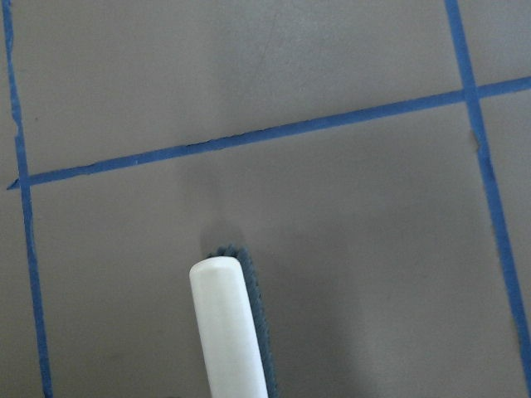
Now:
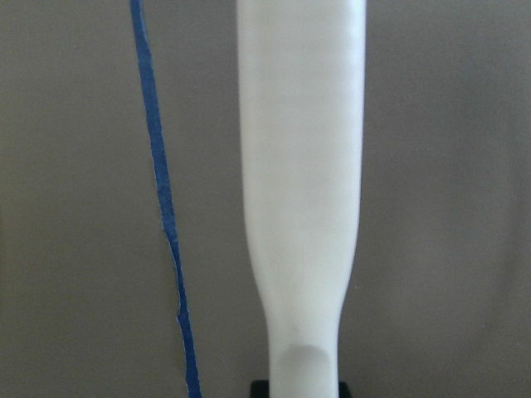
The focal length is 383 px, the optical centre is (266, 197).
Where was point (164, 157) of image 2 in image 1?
[44, 335]
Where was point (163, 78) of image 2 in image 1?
[44, 278]
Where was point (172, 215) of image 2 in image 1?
[49, 379]
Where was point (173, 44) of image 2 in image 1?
[52, 254]
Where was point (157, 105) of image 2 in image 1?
[40, 297]
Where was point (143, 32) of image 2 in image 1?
[32, 246]
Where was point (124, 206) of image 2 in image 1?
[15, 372]
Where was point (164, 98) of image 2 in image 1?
[45, 292]
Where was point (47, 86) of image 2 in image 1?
out of view
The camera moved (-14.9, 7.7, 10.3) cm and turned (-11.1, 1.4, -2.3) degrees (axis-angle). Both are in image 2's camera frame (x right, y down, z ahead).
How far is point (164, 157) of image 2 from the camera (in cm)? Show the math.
Match in image 1: (44, 335)
Lens distortion: small
With the camera's turn undone = (44, 335) rotated by (11.1, -1.4, 2.3) degrees = (38, 248)
Disparity in x = 38 − 164 = -126 px
Pixels from centre = 38 − 266 = -228 px
Depth = (focal length × move right − pixels from centre × move ahead) / disparity = (383 × (-14.9) − (-228) × 10.3) / (-126) = (-5706.7 − (-2348.4)) / (-126) = -3358.3 / (-126) = 26.7 cm
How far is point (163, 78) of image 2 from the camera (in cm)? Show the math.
Match in image 1: (44, 278)
Lens distortion: small
With the camera's turn undone = (44, 278) rotated by (11.1, -1.4, 2.3) degrees = (34, 194)
Disparity in x = 34 − 163 = -129 px
Pixels from centre = 34 − 266 = -232 px
Depth = (focal length × move right − pixels from centre × move ahead) / disparity = (383 × (-14.9) − (-232) × 10.3) / (-129) = (-5706.7 − (-2389.6)) / (-129) = -3317.1 / (-129) = 25.7 cm
